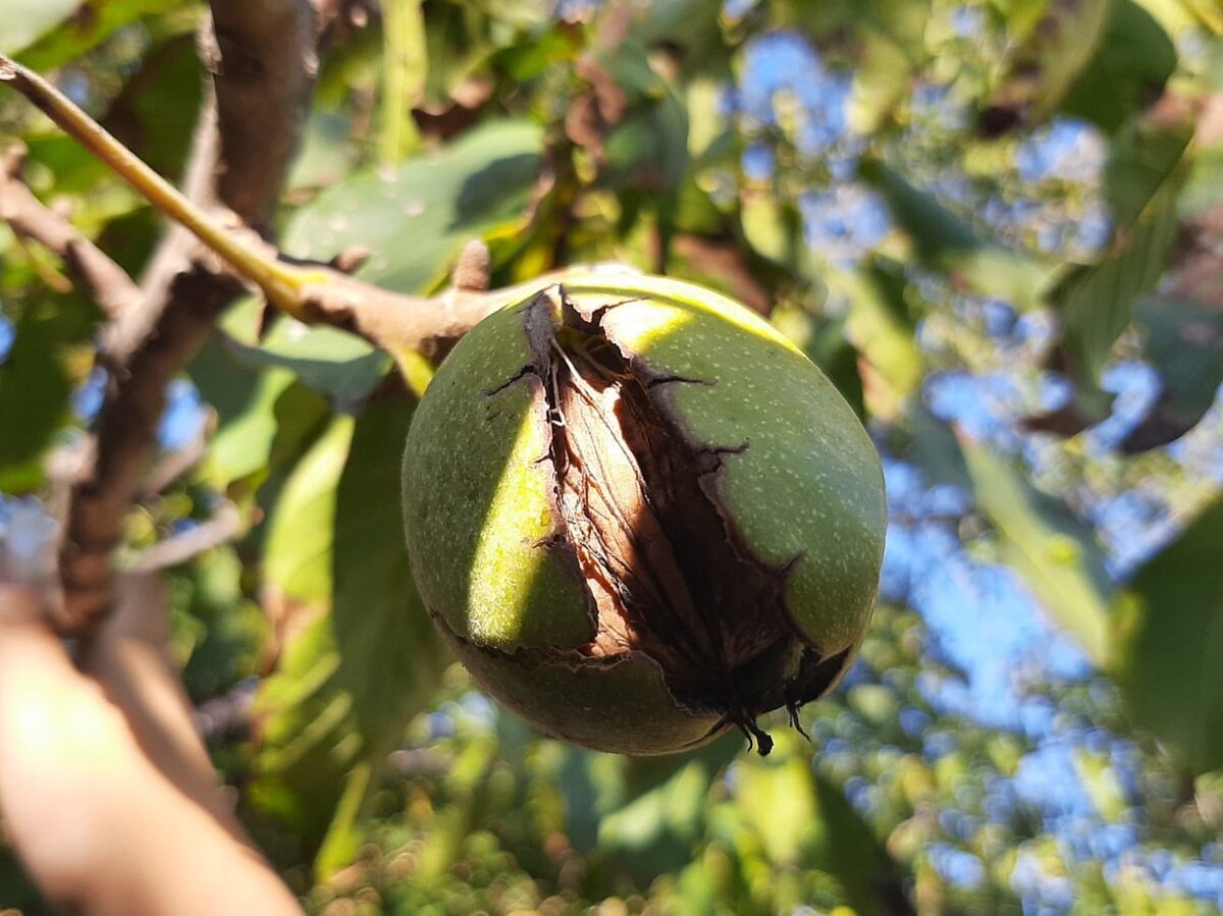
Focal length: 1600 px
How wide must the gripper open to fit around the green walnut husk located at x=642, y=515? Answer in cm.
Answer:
4.6 cm
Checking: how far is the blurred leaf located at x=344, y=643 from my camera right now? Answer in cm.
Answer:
23.6 cm
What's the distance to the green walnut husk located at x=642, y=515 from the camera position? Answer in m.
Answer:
0.167 m
